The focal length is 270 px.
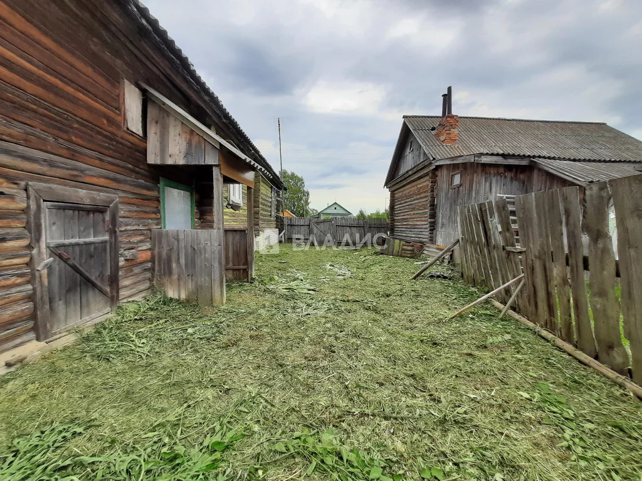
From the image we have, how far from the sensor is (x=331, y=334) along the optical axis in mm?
3773

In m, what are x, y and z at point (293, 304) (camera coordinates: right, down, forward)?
(-0.54, 1.24, 5.11)

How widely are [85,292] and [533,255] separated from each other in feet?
19.8

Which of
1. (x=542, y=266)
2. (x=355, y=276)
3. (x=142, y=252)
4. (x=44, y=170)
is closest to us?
(x=44, y=170)

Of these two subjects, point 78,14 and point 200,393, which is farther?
point 78,14

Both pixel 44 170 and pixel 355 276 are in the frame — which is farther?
pixel 355 276

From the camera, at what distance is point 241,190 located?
1074 centimetres

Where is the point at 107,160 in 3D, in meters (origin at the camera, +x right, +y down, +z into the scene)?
(-3.02, -1.14, 3.76)

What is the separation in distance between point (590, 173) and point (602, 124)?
1464 centimetres

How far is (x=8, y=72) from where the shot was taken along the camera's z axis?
2562 mm

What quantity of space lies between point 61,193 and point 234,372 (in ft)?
9.42

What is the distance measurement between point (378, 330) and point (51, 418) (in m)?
3.44

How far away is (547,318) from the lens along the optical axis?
3.42 meters

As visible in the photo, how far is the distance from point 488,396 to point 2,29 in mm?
5574

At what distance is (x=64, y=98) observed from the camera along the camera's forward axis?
3.12 meters

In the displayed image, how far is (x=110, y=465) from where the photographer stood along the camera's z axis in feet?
5.48

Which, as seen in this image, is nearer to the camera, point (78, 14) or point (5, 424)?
point (5, 424)

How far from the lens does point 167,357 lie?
10.1 ft

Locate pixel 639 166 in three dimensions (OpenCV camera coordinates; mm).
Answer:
(12606, -2913, 10508)

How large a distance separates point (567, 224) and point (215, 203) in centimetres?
499

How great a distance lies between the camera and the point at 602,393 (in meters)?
2.29

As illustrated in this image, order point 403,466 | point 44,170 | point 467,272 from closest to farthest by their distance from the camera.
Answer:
point 403,466
point 44,170
point 467,272

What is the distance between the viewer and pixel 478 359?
2.96 m
